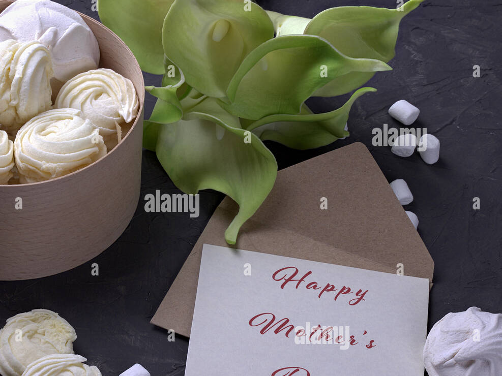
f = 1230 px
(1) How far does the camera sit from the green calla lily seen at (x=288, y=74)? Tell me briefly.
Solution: Maybe 0.784 m.
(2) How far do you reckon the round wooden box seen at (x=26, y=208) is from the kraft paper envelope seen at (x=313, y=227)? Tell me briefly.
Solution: Around 0.204 m, point to point.
